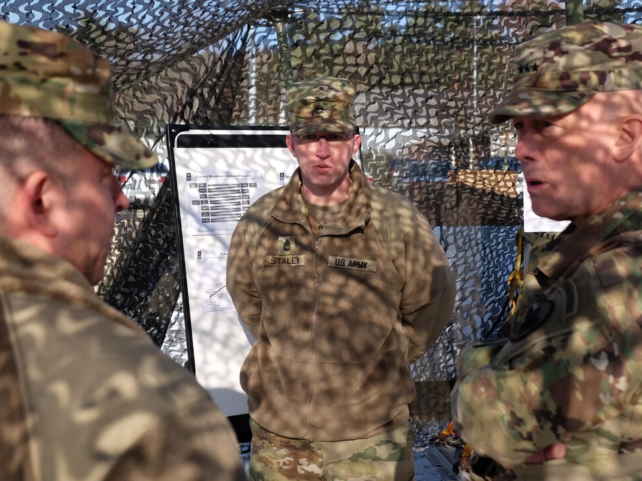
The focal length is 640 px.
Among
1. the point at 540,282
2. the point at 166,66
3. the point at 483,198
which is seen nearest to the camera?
the point at 540,282

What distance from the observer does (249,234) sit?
255 centimetres

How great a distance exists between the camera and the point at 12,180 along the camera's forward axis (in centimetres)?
82

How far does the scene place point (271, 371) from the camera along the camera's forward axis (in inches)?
92.3

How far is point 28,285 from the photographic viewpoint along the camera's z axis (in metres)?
0.77

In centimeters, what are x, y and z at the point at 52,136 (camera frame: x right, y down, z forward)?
(-35, -14, 84)

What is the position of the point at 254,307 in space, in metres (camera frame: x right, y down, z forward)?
(-0.27, 0.27, 2.58)

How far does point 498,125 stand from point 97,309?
3.39m

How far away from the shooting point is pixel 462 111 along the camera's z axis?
370cm

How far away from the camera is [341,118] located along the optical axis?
2.54 m

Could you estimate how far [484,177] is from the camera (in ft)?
12.3

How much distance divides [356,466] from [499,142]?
2202 mm

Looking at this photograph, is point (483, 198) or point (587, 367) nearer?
point (587, 367)

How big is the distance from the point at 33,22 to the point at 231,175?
43.7 inches

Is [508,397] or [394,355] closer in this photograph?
[508,397]

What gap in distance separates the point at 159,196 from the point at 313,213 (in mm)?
1163

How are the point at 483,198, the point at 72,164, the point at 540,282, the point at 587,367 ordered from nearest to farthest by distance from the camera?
the point at 72,164
the point at 587,367
the point at 540,282
the point at 483,198

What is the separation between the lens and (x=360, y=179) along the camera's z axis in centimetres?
253

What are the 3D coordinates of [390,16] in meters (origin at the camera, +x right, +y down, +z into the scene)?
(0.38, -1.25, 3.58)

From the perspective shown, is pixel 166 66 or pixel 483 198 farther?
pixel 483 198

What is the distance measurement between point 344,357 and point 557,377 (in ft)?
3.91

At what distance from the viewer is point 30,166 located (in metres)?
0.82

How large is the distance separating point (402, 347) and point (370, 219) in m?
0.49
